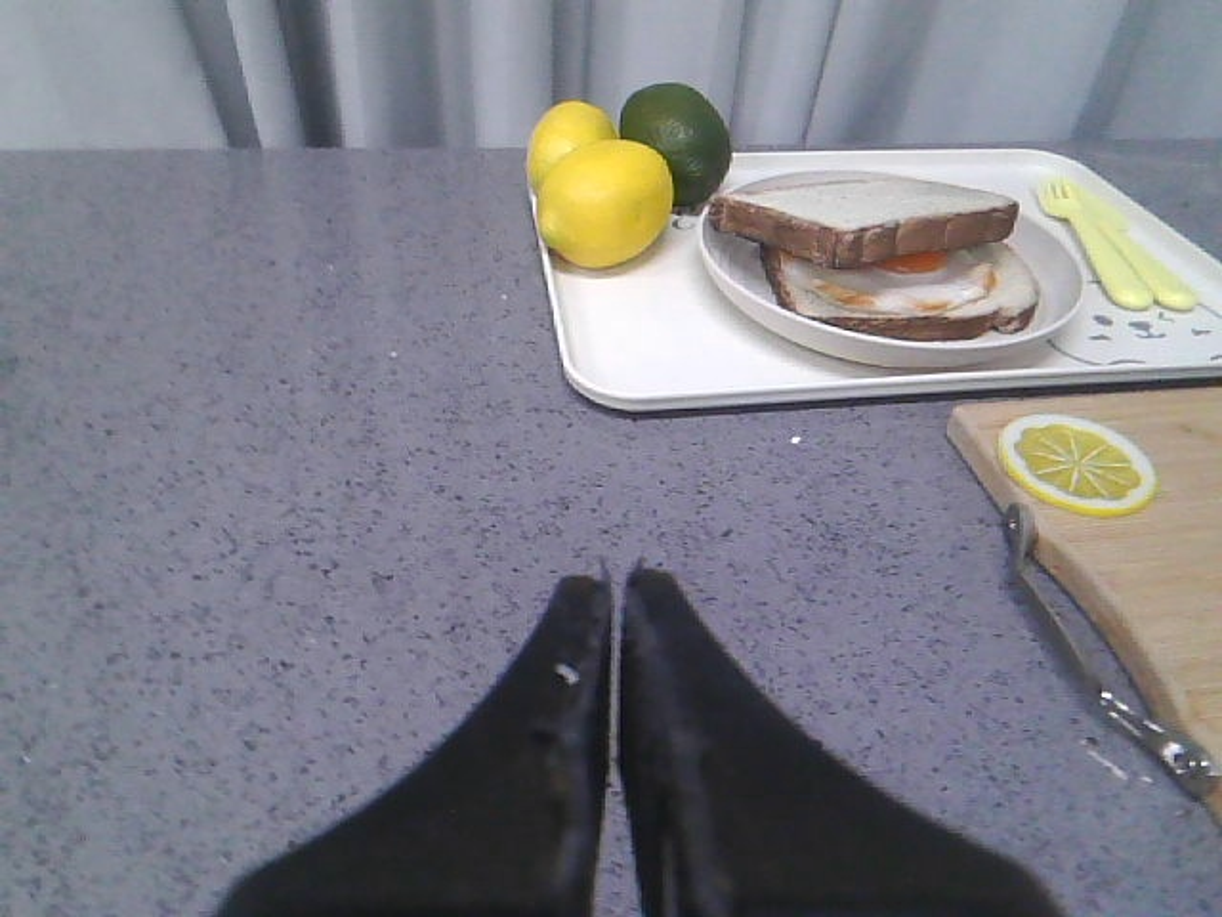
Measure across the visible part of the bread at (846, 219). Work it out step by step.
Actual size ≈ 15.2 cm
Endpoints: (709, 219), (1014, 219)
Size in the image = 1014 - 709 = 305 px
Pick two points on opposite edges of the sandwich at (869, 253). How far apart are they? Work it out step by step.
Actual size ≈ 15.3 cm
Endpoints: (745, 238), (1031, 273)
Size in the image = √((1031 - 745)² + (273 - 238)²) = 288 px
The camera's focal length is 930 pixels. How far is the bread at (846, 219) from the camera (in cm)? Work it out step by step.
Depth = focal length × actual size / size in the image = 930 × 15.2 / 305 = 46.3 cm
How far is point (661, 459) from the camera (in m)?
0.393
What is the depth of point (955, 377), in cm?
42.7
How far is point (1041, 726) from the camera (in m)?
0.296
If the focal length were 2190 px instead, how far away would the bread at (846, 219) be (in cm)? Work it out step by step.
Depth = focal length × actual size / size in the image = 2190 × 15.2 / 305 = 109.1 cm
